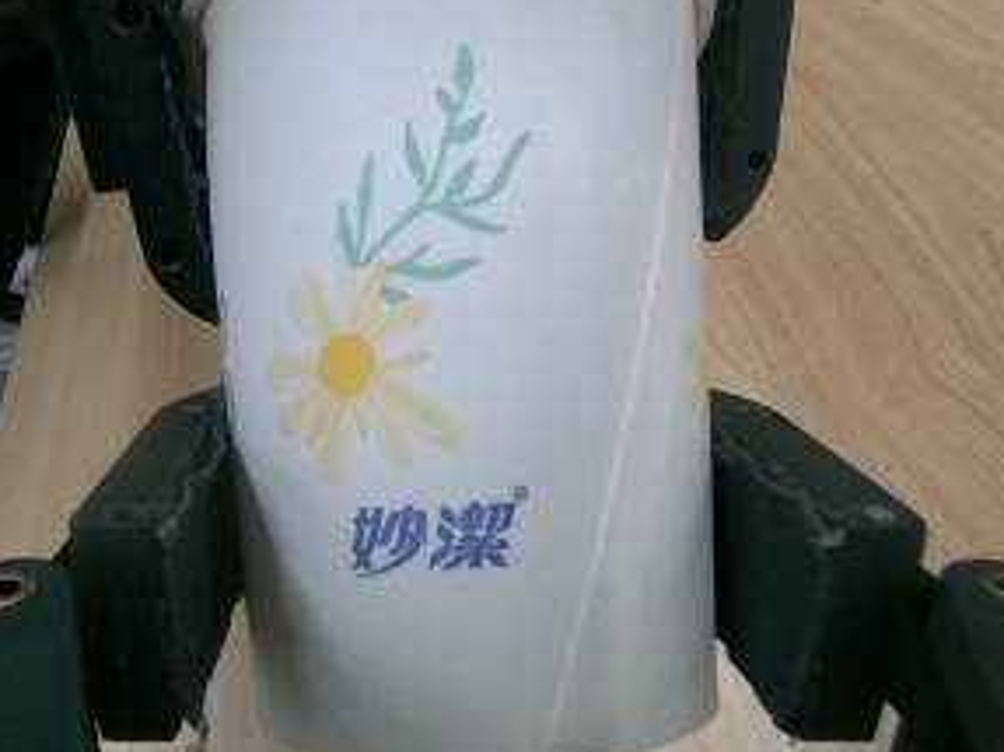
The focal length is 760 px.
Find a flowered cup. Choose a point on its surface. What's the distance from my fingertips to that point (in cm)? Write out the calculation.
Where the fingertips would meet: pixel (457, 460), depth ≈ 11.2 cm
Flowered cup: pixel (453, 124), depth ≈ 6.4 cm
Ahead = object depth - fingertip depth = 6.4 - 11.2 = -4.8 cm
Right of the fingertips ≈ -0.4 cm
Down from the fingertips ≈ -3.2 cm
Straight-line distance = √(ahead² + right² + down²) = √((-4.8)² + (-0.4)² + (-3.2)²) = 5.8 cm
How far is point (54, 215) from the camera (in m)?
0.373
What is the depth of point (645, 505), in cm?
7.1
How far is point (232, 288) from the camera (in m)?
0.076
